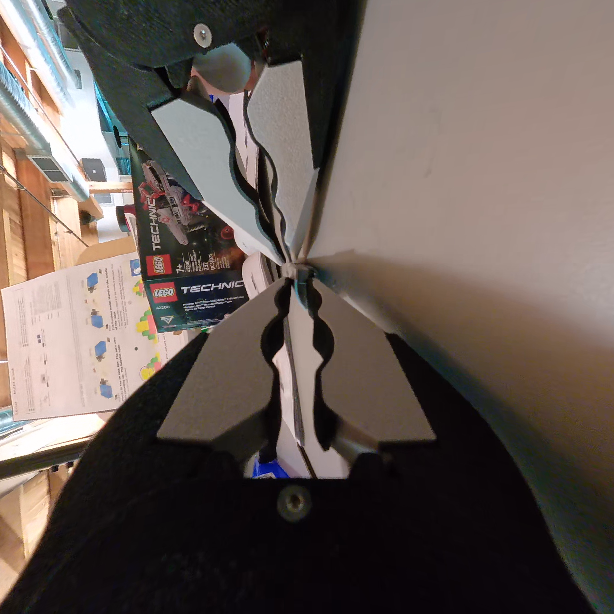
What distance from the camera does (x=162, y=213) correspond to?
1.318 feet

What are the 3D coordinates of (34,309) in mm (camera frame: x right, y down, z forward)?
(-559, 4, 551)

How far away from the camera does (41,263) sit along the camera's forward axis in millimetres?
4565

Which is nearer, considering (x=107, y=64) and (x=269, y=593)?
(x=269, y=593)

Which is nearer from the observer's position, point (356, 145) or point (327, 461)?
point (356, 145)

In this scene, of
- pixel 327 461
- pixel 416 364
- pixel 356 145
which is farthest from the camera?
pixel 327 461

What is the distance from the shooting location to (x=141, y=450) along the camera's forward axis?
60 millimetres

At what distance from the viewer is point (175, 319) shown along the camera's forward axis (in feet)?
1.335

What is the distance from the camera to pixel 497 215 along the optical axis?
0.069 meters

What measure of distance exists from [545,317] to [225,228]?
42.0cm

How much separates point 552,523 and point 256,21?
6.52 inches

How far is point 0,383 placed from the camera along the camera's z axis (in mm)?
3357

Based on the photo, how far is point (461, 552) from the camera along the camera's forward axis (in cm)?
4.5

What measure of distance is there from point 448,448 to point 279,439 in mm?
356

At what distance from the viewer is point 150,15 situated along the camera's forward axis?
0.090m

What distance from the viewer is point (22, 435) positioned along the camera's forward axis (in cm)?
300.9

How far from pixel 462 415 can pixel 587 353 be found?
0.092 feet

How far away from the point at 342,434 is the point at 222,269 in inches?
14.41

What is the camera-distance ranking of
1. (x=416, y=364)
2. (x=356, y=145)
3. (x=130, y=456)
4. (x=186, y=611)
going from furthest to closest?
1. (x=356, y=145)
2. (x=416, y=364)
3. (x=130, y=456)
4. (x=186, y=611)

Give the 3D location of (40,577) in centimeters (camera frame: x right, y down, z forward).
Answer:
(-4.2, 4.3, 4.2)

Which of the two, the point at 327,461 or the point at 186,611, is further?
the point at 327,461

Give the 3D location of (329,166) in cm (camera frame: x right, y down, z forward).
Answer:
(1.1, -7.0, 14.1)
